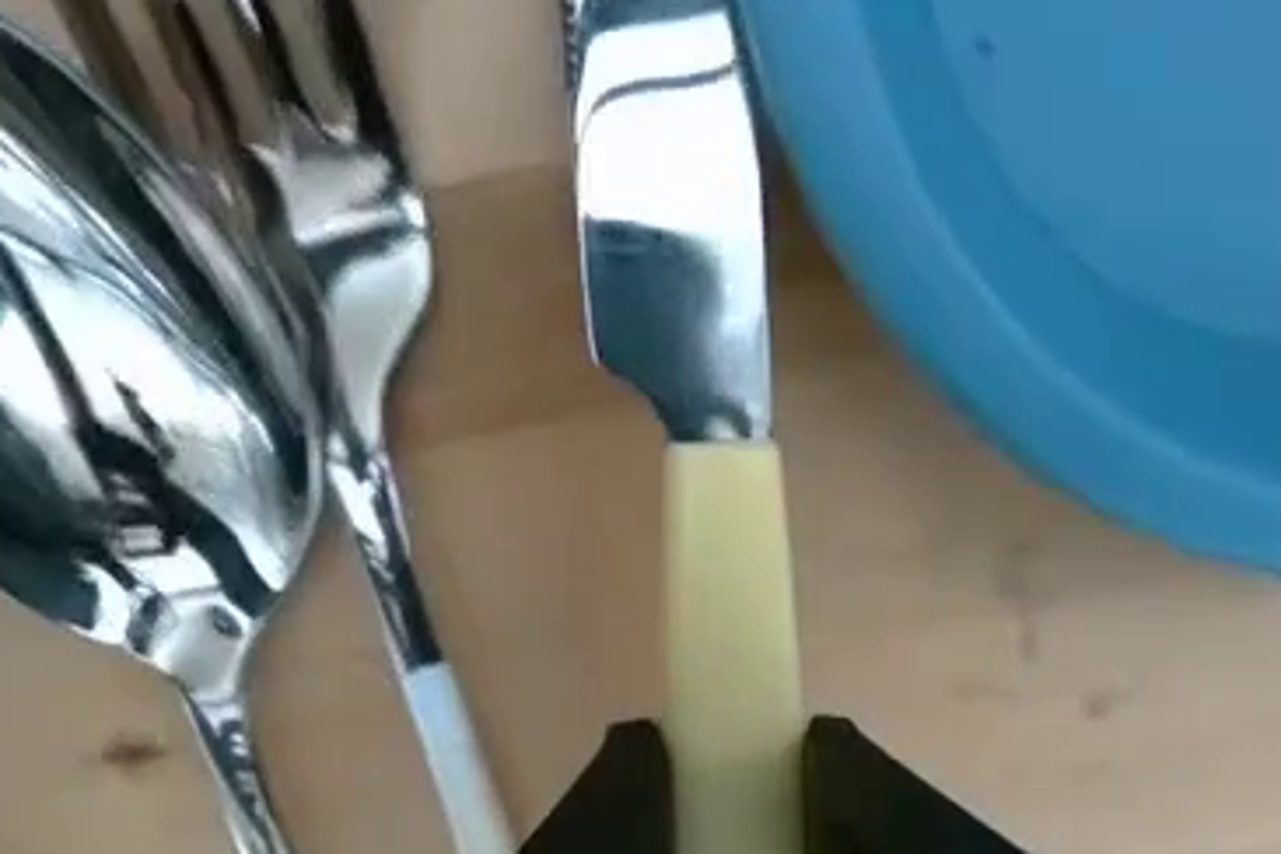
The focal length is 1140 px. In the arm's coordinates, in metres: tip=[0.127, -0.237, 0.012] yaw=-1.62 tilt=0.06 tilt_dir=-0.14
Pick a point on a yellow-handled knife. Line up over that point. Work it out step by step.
Yellow-handled knife: pixel (663, 253)
Where the gripper would land: (720, 759)
Error right in the image ≈ -0.006 m
Error up in the image ≈ 0.047 m
Image right, in the arm's axes = (cos(yaw), sin(yaw)) = (cos(-1.62), sin(-1.62)) = (-0.049, -0.999)
Image up, in the arm's axes = (-sin(yaw), cos(yaw)) = (0.999, -0.049)
Move = error right × image right + error up × image up = -0.006 × (-0.049, -0.999) + 0.047 × (0.999, -0.049) = (0.047, 0.004) m
New position = tip + move = (0.127, -0.237) + (0.047, 0.004) = (0.174, -0.233) m
Length of the move = √(0.047² + 0.004²) = 0.047 m
Lined up already (within 0.02 m)? 0.047 ≥ 0.02, so no
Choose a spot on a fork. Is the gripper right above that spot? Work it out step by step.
Fork: pixel (299, 236)
Where the gripper would land: (720, 759)
Error right in the image ≈ -0.041 m
Error up in the image ≈ 0.048 m
Image right, in the arm's axes = (cos(yaw), sin(yaw)) = (cos(-1.62), sin(-1.62)) = (-0.049, -0.999)
Image up, in the arm's axes = (-sin(yaw), cos(yaw)) = (0.999, -0.049)
Move = error right × image right + error up × image up = -0.041 × (-0.049, -0.999) + 0.048 × (0.999, -0.049) = (0.050, 0.039) m
New position = tip + move = (0.127, -0.237) + (0.050, 0.039) = (0.177, -0.198) m
Length of the move = √(0.050² + 0.039²) = 0.063 m
Lined up (within 0.02 m)? 0.063 ≥ 0.02, so no
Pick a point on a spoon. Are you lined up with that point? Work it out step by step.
Spoon: pixel (12, 393)
Where the gripper would land: (720, 759)
Error right in the image ≈ -0.072 m
Error up in the image ≈ 0.034 m
Image right, in the arm's axes = (cos(yaw), sin(yaw)) = (cos(-1.62), sin(-1.62)) = (-0.049, -0.999)
Image up, in the arm's axes = (-sin(yaw), cos(yaw)) = (0.999, -0.049)
Move = error right × image right + error up × image up = -0.072 × (-0.049, -0.999) + 0.034 × (0.999, -0.049) = (0.037, 0.070) m
New position = tip + move = (0.127, -0.237) + (0.037, 0.070) = (0.164, -0.167) m
Length of the move = √(0.037² + 0.070²) = 0.079 m
Lined up (within 0.02 m)? 0.079 ≥ 0.02, so no
